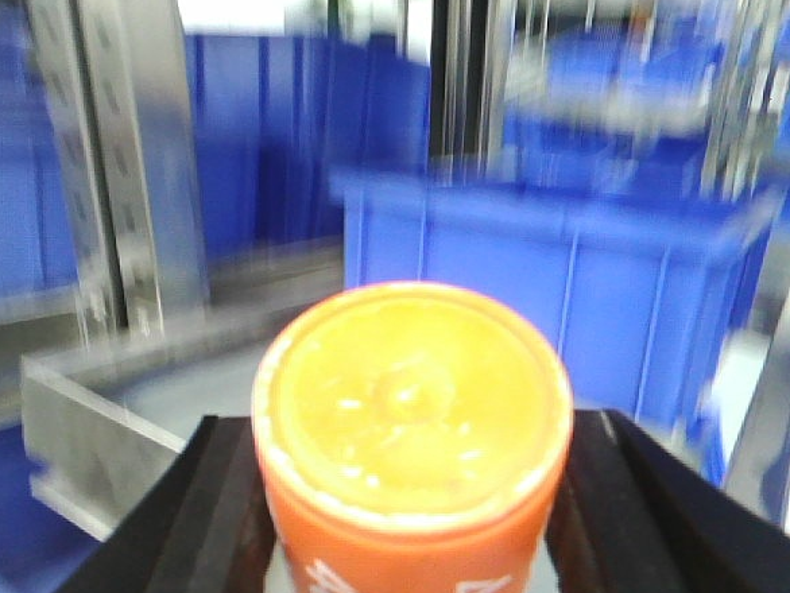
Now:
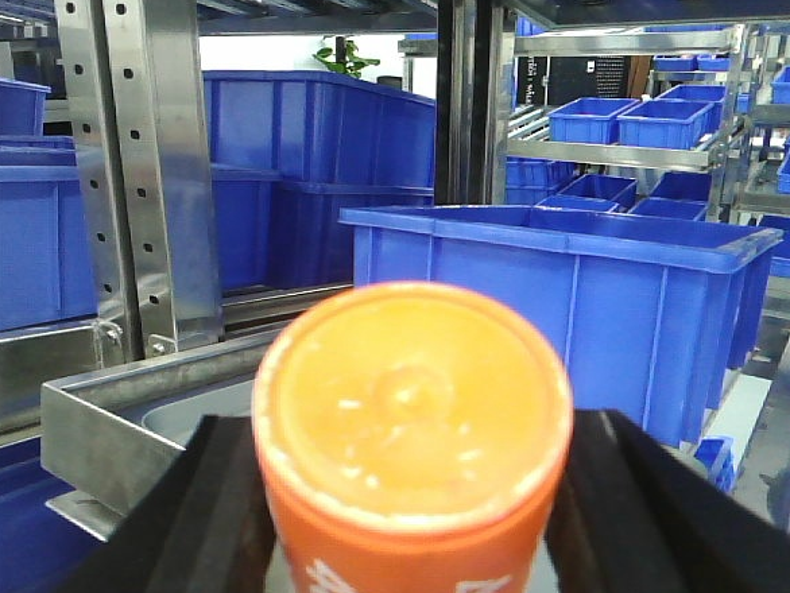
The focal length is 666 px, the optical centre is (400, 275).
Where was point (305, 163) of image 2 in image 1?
[294, 122]
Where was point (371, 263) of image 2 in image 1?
[362, 237]
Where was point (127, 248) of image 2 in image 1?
[108, 221]
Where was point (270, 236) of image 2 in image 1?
[259, 200]
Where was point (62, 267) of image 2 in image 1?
[43, 239]
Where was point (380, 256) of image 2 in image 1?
[371, 230]
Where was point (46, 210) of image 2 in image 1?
[23, 180]
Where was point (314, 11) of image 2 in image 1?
out of view
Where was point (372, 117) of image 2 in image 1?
[363, 76]
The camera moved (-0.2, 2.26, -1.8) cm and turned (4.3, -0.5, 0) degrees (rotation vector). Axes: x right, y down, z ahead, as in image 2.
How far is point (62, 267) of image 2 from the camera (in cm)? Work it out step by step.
Match in image 1: (43, 239)
Lens distortion: small
Without the rotation = (43, 239) rotated by (-4.3, 0.5, 0) degrees = (51, 289)
Parallax in y = 289 - 267 = 22 px
Pixels from centre = 289 - 275 = 14 px
Depth = (focal length * move down - pixels from centre * move ahead) / parallax = (666 * 2.26 - 14 * (-1.8)) / 22 = (1505.16 - (-25.2)) / 22 = 1530.36 / 22 = 69.6 cm
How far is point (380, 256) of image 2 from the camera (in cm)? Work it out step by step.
Match in image 1: (371, 230)
Lens distortion: small
Without the rotation = (371, 230) rotated by (-4.3, 0.5, 0) degrees = (377, 280)
Parallax in y = 280 - 256 = 24 px
Pixels from centre = 280 - 275 = 5 px
Depth = (focal length * move down - pixels from centre * move ahead) / parallax = (666 * 2.26 - 5 * (-1.8)) / 24 = (1505.16 - (-9)) / 24 = 1514.16 / 24 = 63.1 cm
